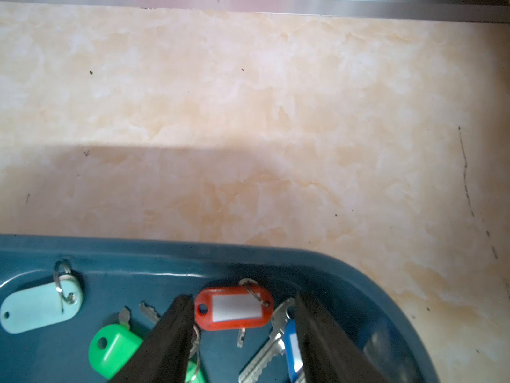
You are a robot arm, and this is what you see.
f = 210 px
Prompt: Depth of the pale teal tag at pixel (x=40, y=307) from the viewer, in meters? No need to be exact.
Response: about 0.13 m

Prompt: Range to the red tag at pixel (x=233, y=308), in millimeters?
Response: about 125 mm

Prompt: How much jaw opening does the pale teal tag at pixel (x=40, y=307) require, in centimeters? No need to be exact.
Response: about 2 cm

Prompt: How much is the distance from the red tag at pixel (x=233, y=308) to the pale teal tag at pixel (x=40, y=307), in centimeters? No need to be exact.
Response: about 12 cm

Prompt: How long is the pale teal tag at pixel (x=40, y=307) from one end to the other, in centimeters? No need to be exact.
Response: about 5 cm

